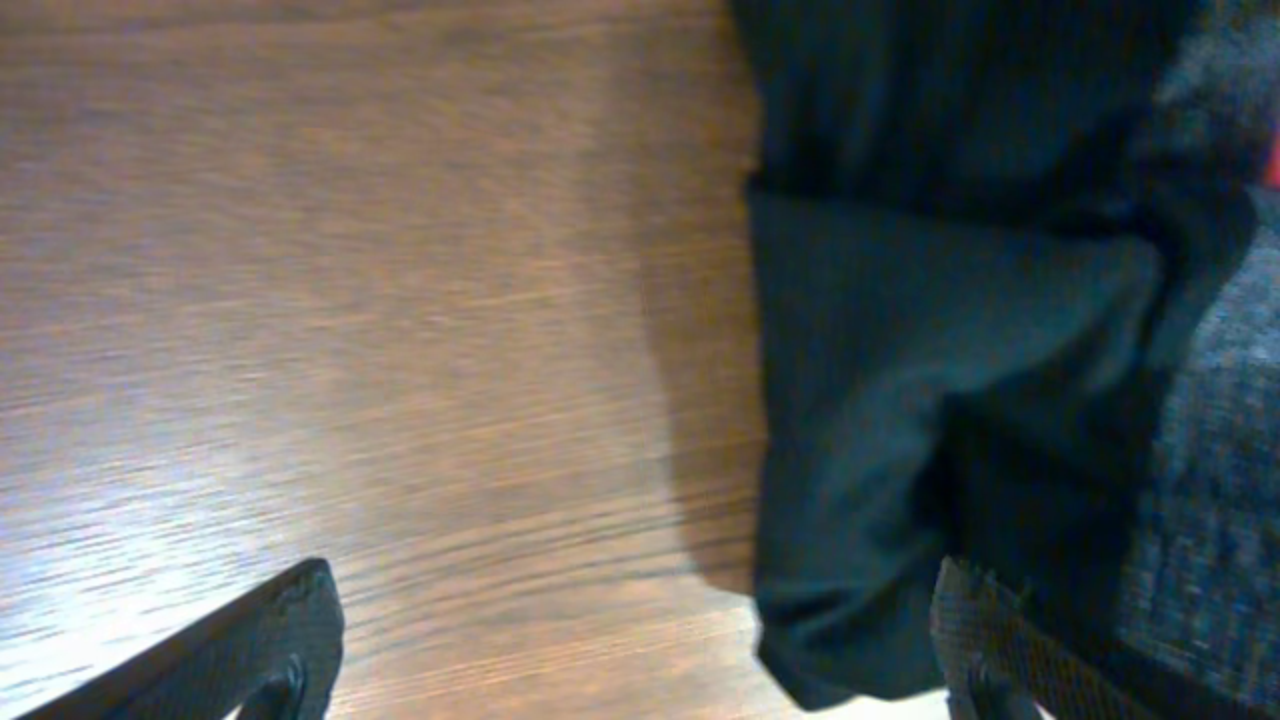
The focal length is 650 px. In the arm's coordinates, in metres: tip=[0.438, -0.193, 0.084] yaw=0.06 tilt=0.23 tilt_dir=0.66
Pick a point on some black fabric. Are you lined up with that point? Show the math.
Black fabric: at (997, 263)
Going straight down, the gripper lands at: (578, 378)
Gap right in the picture ≈ 0.079 m
Gap up in the picture ≈ 0.040 m
Picture right, in the arm's axes = (cos(yaw), sin(yaw)) = (cos(0.06), sin(0.06)) = (0.998, 0.060)
Picture up, in the arm's axes = (-sin(yaw), cos(yaw)) = (-0.060, 0.998)
Move = gap right * picture right + gap up * picture up = 0.079 * (0.998, 0.060) + 0.040 * (-0.060, 0.998) = (0.076, 0.045) m
New position = tip + move = (0.438, -0.193) + (0.076, 0.045) = (0.514, -0.148) m
Distance to move = sqrt(0.076^2 + 0.045^2) = 0.088 m
Lined up (within 0.02 m)? 0.088 >= 0.02, so no
